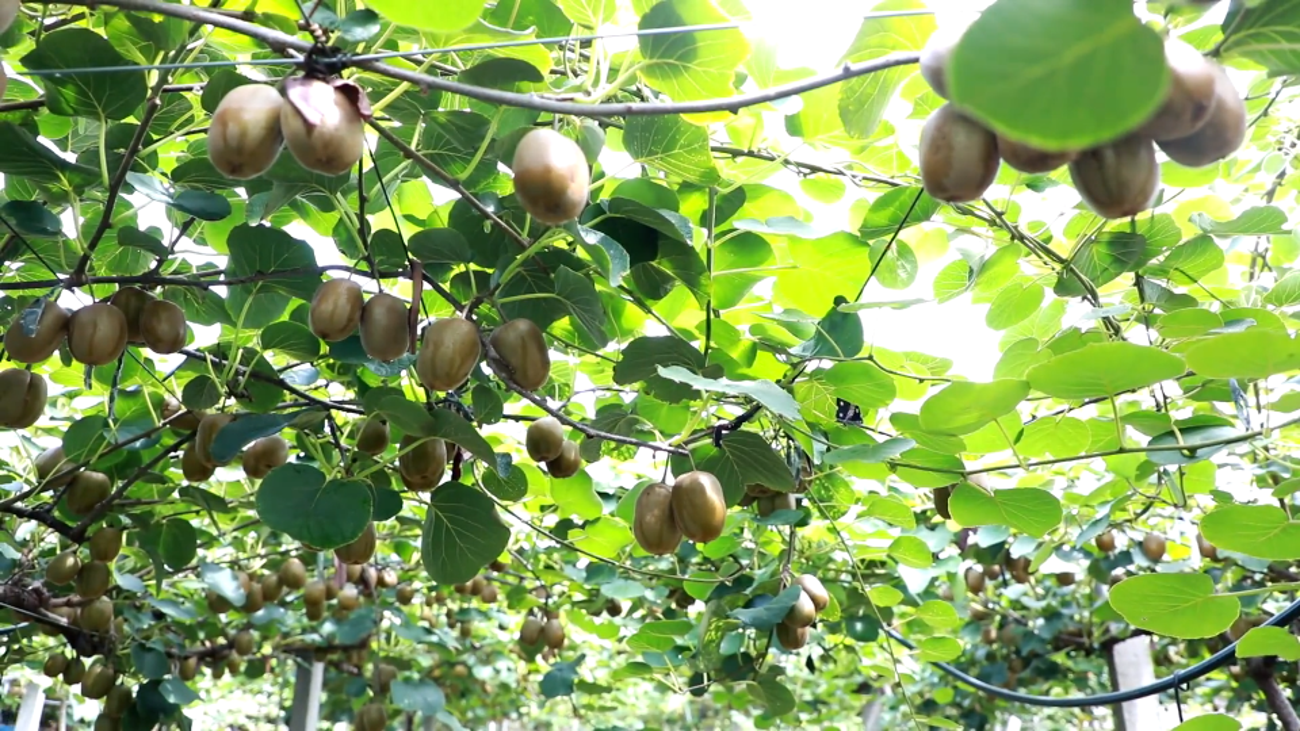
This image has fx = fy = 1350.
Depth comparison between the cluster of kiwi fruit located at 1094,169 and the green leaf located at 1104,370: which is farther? The green leaf
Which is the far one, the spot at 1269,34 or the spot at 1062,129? The spot at 1269,34
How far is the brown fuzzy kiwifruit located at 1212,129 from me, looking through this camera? 29.3in
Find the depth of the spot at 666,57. 41.5in
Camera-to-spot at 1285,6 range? 30.0in
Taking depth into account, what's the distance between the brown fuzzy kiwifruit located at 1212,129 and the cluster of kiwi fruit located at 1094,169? 2.6in
